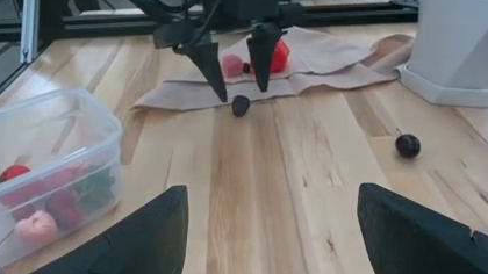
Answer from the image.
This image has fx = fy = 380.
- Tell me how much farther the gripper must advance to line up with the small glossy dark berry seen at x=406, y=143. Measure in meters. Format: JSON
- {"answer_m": 0.272}
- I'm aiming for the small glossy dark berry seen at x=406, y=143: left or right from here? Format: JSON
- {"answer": "right"}
